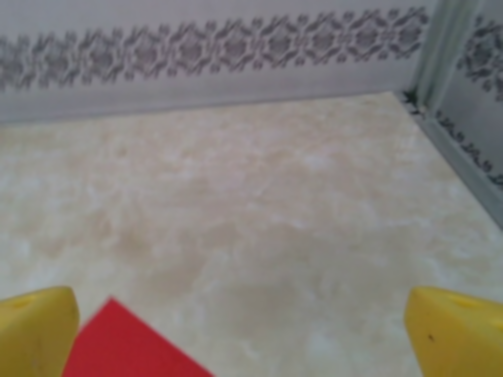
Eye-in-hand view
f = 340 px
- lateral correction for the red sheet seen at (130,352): left
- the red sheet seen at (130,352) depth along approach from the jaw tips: 8.9 centimeters
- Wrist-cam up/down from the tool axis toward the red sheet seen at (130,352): down
